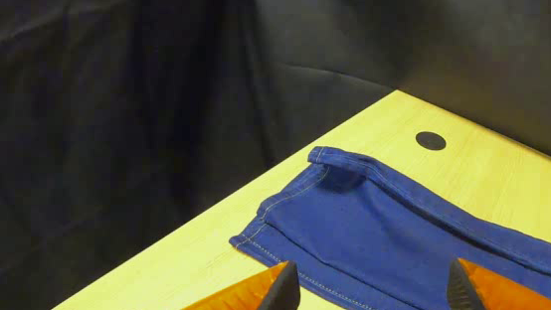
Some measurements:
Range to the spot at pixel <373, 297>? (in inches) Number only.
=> 10.8
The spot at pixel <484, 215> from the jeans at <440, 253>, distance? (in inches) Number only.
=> 4.5
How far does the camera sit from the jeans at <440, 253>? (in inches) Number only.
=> 11.8
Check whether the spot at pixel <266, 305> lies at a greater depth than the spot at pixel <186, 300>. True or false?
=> false
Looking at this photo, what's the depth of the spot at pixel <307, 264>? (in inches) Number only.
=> 12.2
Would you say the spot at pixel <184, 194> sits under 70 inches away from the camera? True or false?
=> true
